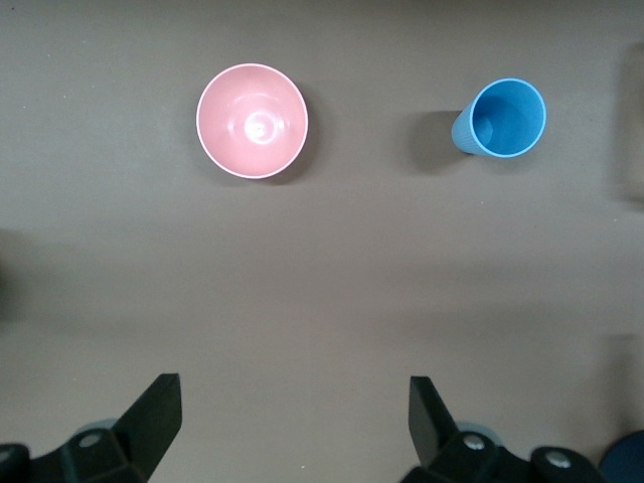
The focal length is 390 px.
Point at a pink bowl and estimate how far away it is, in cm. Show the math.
Pixel: (252, 110)
Edges: (252, 63), (252, 177)
Size in the image = 177 - 63 = 114 px
Actual size ≈ 13.5 cm
Distance from the camera = focal length · actual size / size in the image = 390 · 13.5 / 114 = 46.2 cm
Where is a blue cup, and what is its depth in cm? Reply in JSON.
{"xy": [501, 123], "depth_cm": 49.1}
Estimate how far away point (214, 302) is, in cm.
55.4
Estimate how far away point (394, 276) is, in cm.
54.6
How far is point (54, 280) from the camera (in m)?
0.553
